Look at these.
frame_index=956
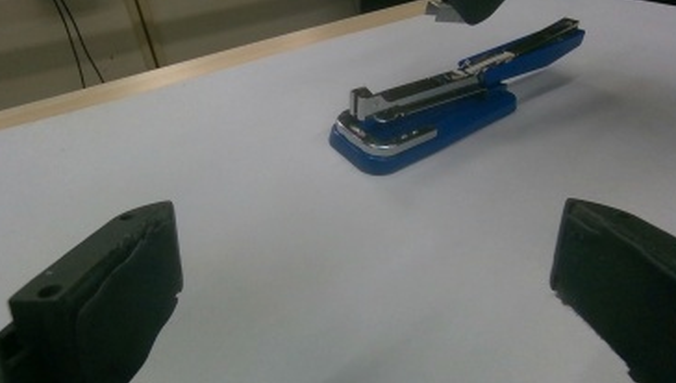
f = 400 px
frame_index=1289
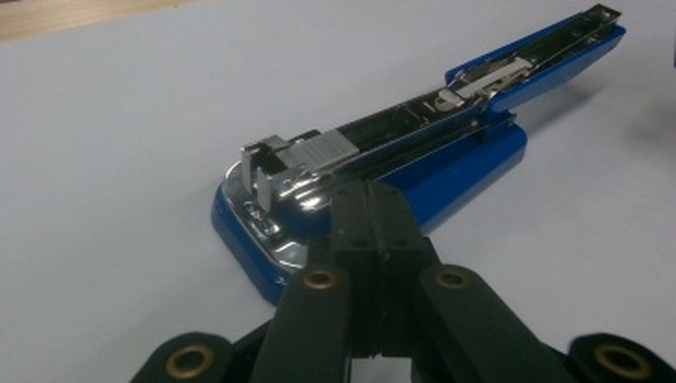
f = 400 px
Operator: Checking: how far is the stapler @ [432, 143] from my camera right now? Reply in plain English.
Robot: It's about 5.9 inches away.
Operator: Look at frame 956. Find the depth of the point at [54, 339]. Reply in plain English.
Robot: It's 2.3 inches away.
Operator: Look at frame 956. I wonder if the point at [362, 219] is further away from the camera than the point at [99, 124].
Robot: No.
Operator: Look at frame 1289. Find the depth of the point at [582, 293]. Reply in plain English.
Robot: About 5.5 inches.
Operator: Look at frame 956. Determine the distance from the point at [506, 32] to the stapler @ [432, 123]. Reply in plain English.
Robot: Looks like 8.9 inches.
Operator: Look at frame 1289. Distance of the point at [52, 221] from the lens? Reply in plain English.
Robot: I'd estimate 5.2 inches.
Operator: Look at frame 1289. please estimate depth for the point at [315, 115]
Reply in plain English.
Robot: The depth is 7.4 inches.
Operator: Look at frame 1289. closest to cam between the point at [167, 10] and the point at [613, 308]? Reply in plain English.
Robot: That would be the point at [613, 308].
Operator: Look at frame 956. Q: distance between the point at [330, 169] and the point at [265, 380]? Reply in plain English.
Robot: I'd say 5.1 inches.
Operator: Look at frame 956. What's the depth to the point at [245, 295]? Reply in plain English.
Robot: 7.0 inches or so.
